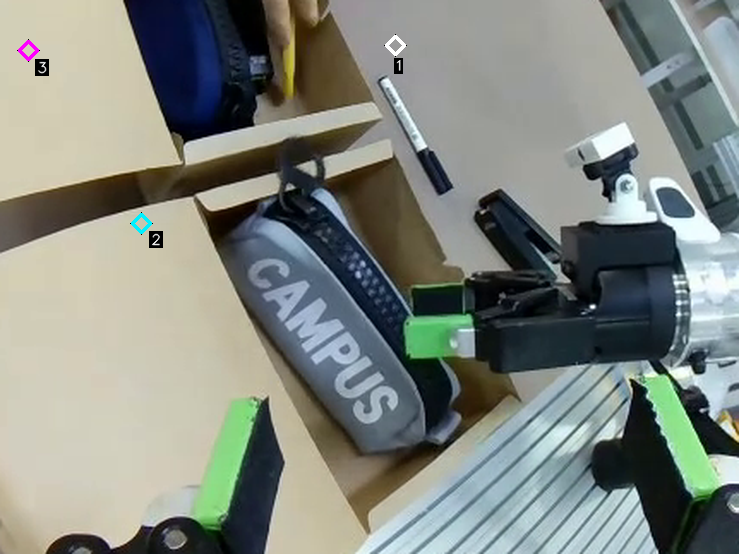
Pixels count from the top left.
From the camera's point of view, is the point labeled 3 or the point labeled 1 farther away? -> The point labeled 1.
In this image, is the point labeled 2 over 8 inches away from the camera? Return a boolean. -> True
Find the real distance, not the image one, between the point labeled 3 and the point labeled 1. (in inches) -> Approximately 17.0 inches.
